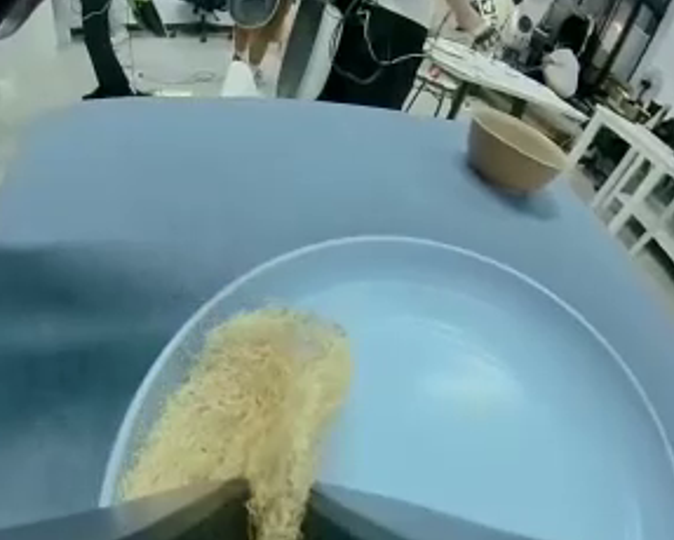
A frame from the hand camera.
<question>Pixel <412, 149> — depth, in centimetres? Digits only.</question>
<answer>35.7</answer>
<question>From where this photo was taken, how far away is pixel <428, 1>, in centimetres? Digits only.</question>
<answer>92.1</answer>
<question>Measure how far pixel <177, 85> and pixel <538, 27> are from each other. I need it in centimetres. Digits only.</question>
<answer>511.7</answer>
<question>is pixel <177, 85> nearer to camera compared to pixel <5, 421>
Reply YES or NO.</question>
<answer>NO</answer>
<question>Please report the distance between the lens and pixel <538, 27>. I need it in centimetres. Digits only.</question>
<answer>445.4</answer>
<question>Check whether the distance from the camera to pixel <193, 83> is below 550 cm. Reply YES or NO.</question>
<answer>YES</answer>
